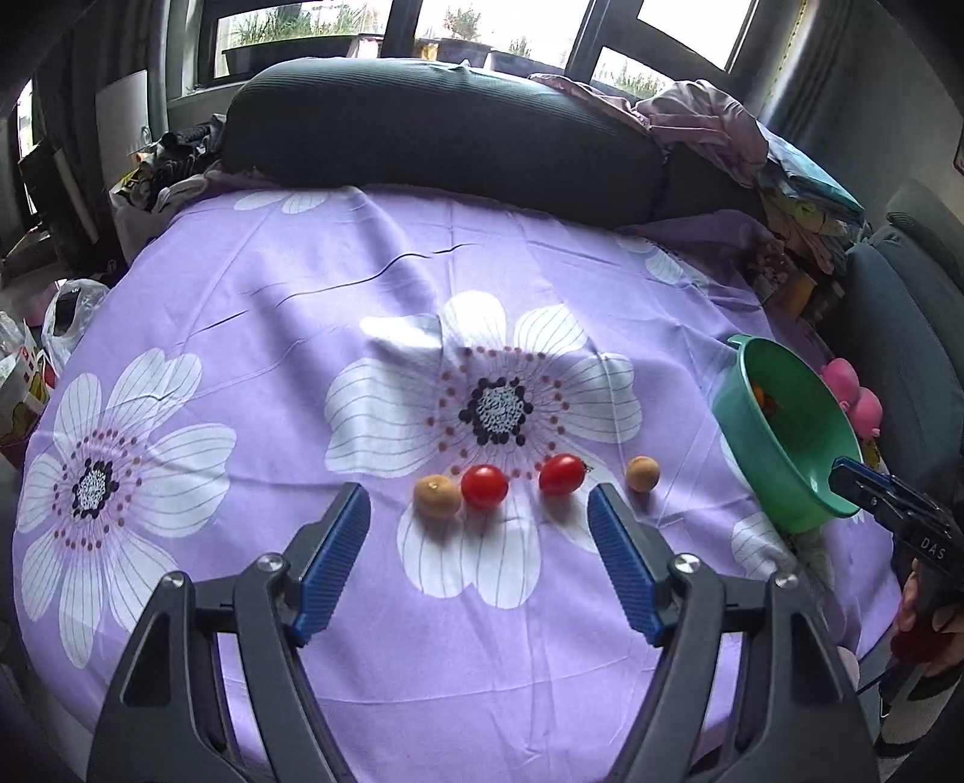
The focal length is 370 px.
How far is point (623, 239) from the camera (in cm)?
51.8
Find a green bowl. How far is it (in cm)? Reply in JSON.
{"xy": [784, 455], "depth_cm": 19.9}
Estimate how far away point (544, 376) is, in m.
0.267
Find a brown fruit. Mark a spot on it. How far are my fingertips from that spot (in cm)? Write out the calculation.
Where the fingertips would meet: pixel (483, 490), depth ≈ 13.1 cm
Brown fruit: pixel (437, 499), depth ≈ 19.6 cm
Ahead = object depth - fingertip depth = 19.6 - 13.1 = 6.5 cm
Right of the fingertips ≈ -2.5 cm
Down from the fingertips ≈ 2.2 cm
Total distance = sqrt(ahead^2 + right^2 + down^2) = sqrt(6.5^2 + (-2.5)^2 + 2.2^2) = 7.3 cm
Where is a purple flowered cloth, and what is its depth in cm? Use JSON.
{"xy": [235, 382], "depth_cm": 22.3}
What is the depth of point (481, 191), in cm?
50.3
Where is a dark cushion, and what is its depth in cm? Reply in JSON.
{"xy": [312, 123], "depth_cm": 39.7}
